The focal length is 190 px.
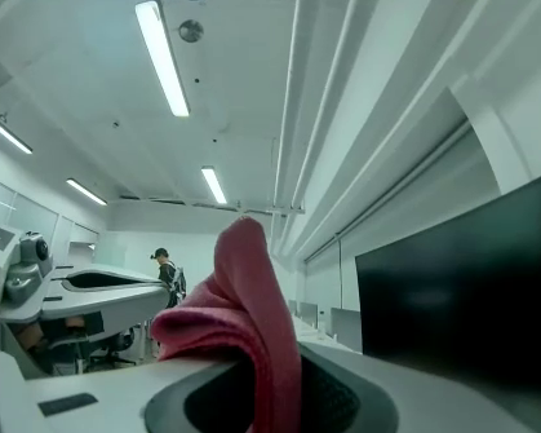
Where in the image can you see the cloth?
(252, 309)

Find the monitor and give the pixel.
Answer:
(527, 299)

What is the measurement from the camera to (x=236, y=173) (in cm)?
368.9

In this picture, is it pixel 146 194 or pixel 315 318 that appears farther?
pixel 146 194

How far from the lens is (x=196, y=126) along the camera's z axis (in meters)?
2.706

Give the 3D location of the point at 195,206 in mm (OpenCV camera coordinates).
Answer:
(-2008, -311, 5118)

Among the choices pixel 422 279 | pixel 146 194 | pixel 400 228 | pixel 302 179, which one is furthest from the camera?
pixel 146 194

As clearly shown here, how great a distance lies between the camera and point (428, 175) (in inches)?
33.99

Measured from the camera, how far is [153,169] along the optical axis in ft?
12.149

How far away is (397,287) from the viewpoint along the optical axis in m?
0.358

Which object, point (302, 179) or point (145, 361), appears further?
point (145, 361)

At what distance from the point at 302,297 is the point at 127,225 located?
15.915 ft

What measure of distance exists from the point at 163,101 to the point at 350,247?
9.568 ft

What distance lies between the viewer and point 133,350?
2056 mm

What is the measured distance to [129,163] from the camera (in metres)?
3.492

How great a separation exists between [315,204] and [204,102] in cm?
189.5

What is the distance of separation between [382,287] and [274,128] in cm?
261.3

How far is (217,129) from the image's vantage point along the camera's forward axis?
2.749m

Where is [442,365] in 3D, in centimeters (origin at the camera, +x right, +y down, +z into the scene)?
(30.0, 24.3, 20.6)
